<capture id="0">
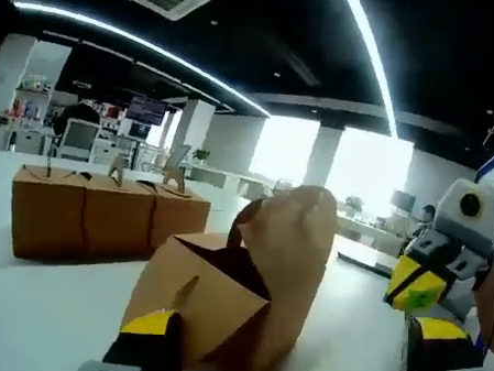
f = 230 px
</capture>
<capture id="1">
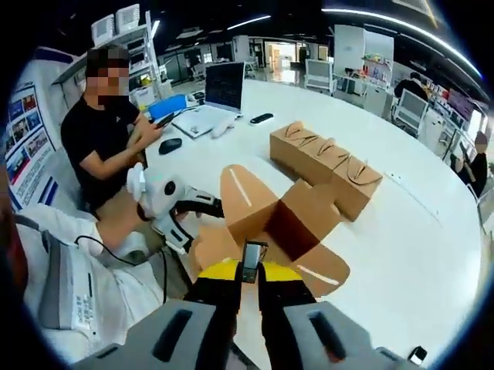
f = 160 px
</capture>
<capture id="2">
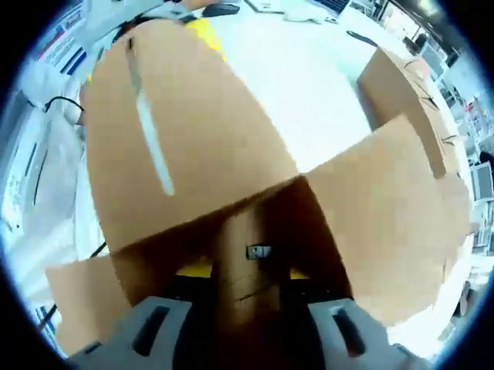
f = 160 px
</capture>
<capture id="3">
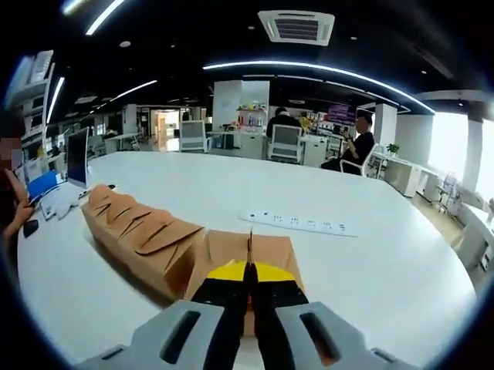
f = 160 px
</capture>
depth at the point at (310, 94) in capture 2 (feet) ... 0.5
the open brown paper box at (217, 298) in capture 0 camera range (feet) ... 0.3
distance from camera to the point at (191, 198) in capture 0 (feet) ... 1.1
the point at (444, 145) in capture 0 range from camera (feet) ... 10.3
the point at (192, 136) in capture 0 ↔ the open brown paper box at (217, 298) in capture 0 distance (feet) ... 19.3
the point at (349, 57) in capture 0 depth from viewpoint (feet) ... 8.3
